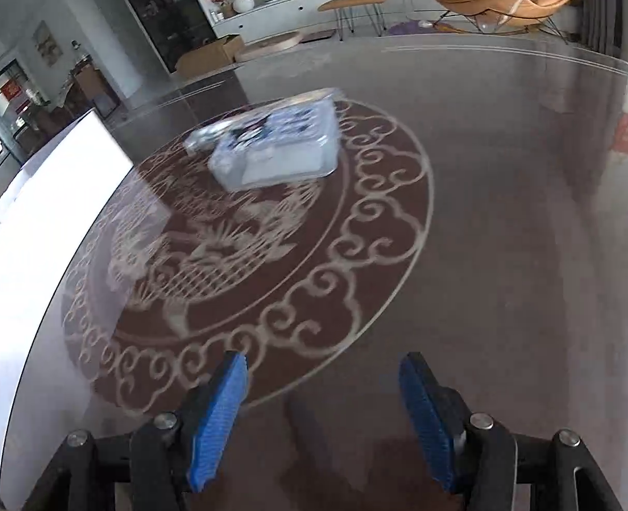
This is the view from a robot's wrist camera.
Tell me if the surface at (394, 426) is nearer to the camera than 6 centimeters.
no
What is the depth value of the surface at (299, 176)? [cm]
21.9 centimeters
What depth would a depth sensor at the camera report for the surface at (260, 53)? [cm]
233.2 centimeters
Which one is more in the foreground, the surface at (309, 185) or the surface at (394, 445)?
the surface at (394, 445)
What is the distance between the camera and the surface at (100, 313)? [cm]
20.6 centimeters
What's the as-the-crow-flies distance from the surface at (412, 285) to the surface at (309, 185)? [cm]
10.2 centimeters
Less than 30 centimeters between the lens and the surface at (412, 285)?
yes
